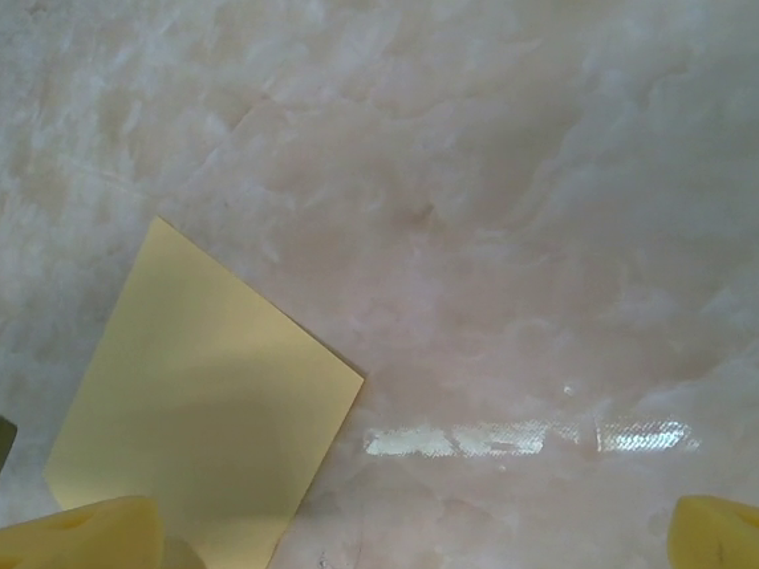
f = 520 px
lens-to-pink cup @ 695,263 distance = pink cup not found
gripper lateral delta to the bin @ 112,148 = no bin in view
sheet position in the image = 201,411
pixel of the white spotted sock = no white spotted sock visible
